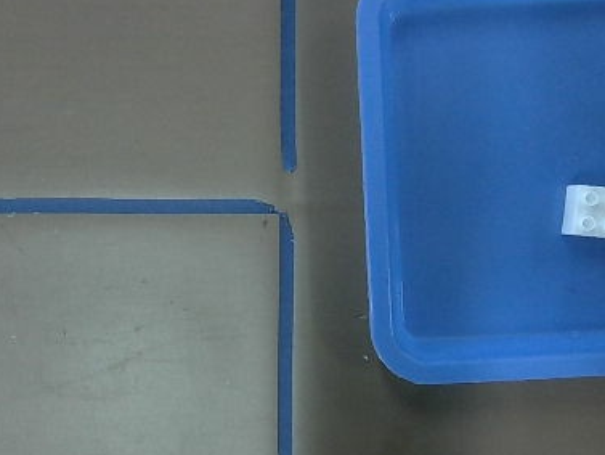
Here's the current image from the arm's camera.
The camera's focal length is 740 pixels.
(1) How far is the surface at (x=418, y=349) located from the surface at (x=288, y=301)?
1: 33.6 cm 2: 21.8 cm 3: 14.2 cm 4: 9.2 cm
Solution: 4
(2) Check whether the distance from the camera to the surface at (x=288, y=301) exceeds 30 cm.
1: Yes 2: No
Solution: 1
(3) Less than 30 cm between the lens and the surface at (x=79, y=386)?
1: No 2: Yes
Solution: 1
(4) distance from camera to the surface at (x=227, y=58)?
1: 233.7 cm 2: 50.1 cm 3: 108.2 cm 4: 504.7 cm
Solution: 2
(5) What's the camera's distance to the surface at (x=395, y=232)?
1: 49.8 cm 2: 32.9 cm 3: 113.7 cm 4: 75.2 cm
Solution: 1
